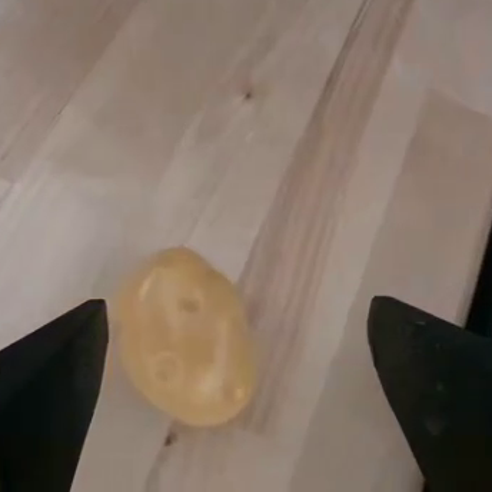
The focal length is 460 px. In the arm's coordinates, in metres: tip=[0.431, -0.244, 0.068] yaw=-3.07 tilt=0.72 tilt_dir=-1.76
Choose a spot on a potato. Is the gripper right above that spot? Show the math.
Potato: at (182, 333)
Where the gripper would land: (196, 338)
Error right in the picture ≈ -0.004 m
Error up in the picture ≈ 0.001 m
Picture right, in the arm's axes = (cos(yaw), sin(yaw)) = (cos(-3.07), sin(-3.07)) = (-0.997, -0.072)
Picture up, in the arm's axes = (-sin(yaw), cos(yaw)) = (0.072, -0.997)
Move = error right × picture right + error up × picture up = -0.004 × (-0.997, -0.072) + 0.001 × (0.072, -0.997) = (0.004, -0.001) m
New position = tip + move = (0.431, -0.244) + (0.004, -0.001) = (0.435, -0.245) m
Distance to move = √(0.004² + (-0.001)²) = 0.004 m
Lined up (within 0.02 m)? 0.004 < 0.02, so yes
